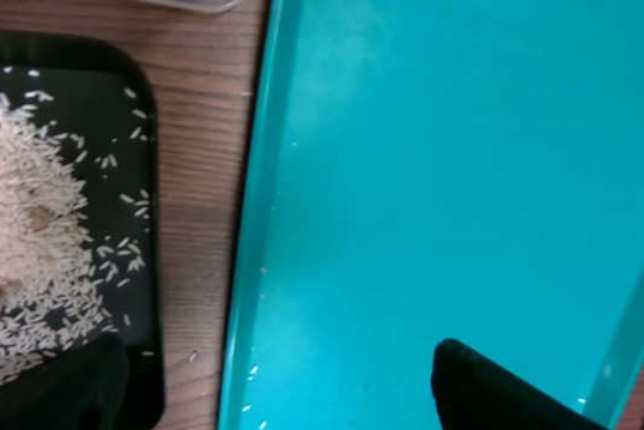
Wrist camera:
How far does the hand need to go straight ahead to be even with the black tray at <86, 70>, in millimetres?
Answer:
115 mm or so.
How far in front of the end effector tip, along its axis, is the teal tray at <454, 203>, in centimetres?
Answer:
13.9 cm more.
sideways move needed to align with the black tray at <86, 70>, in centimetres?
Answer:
Maybe 8.7 cm left.
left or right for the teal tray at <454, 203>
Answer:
It's right for the teal tray at <454, 203>.
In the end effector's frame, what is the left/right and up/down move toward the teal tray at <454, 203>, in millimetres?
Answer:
It's 103 mm right and 22 mm down.
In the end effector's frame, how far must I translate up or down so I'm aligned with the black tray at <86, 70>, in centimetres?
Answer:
Go 5.5 cm up.
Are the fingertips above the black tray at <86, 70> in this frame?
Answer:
No.
